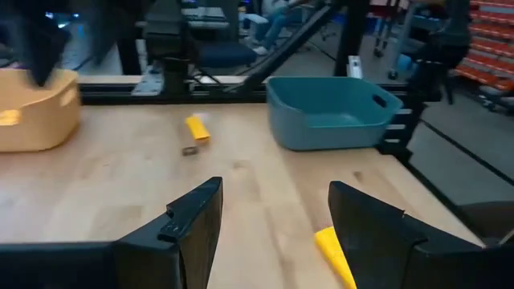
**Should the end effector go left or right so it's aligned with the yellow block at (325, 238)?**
From the hand's current position, the yellow block at (325, 238) is to the right.

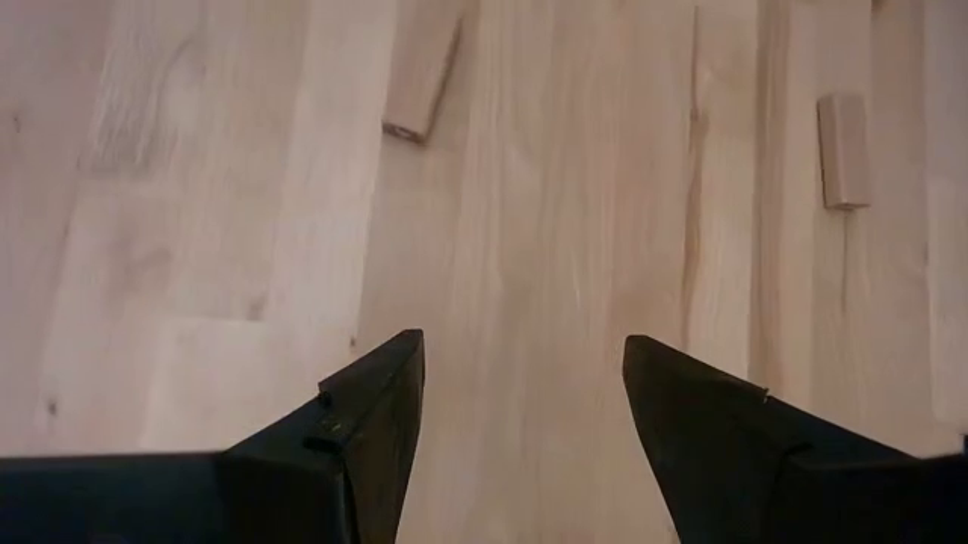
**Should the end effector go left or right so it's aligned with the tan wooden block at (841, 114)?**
From the hand's current position, the tan wooden block at (841, 114) is to the right.

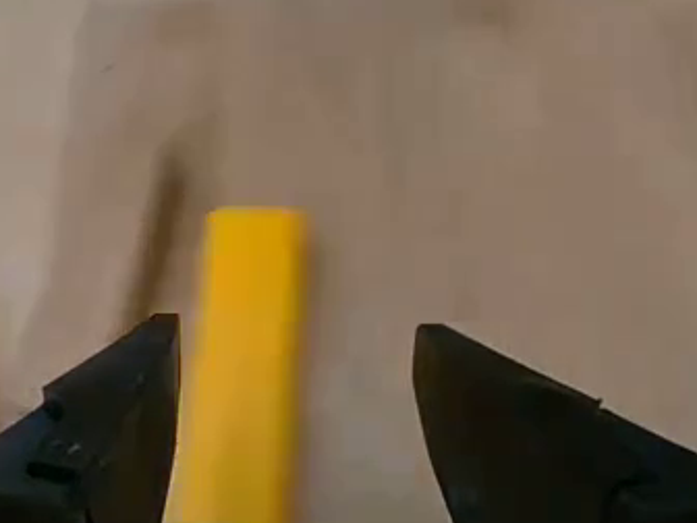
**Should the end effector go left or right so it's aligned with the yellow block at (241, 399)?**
From the hand's current position, the yellow block at (241, 399) is to the left.

